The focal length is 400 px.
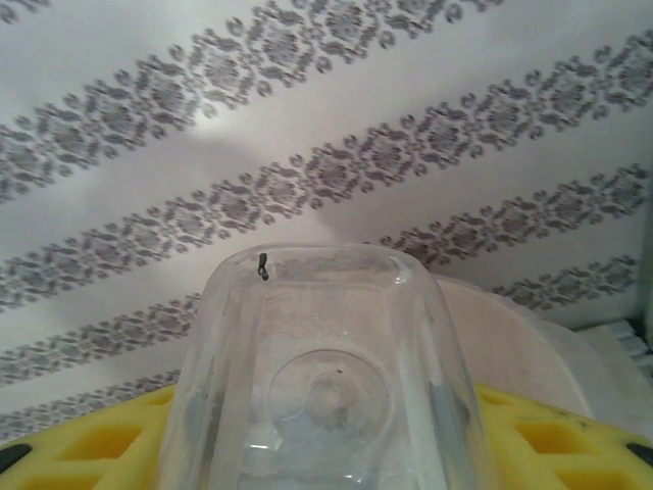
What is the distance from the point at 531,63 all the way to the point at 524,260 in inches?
9.45

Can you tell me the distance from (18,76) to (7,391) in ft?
1.844

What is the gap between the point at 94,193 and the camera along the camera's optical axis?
445mm

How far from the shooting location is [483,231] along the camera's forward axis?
1.562 ft

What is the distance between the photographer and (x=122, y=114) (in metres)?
0.391

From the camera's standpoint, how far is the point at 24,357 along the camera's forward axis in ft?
2.030

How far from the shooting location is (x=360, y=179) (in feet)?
1.427

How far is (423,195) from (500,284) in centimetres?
18.0

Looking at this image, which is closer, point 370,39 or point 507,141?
point 370,39

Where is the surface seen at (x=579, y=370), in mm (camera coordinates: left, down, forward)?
(-144, 69, 227)

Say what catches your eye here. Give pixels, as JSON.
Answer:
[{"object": "clear bottle", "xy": [327, 388]}]

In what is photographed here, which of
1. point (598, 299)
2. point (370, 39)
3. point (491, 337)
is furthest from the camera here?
point (598, 299)

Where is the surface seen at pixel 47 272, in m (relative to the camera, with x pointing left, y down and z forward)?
(0.361, 0.029, 0.513)

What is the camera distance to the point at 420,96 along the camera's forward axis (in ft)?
1.250

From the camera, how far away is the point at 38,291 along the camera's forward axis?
0.534 m

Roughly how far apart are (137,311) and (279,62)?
39.1cm

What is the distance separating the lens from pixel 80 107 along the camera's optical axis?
387 mm

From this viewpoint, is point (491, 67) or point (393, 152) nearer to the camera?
point (491, 67)
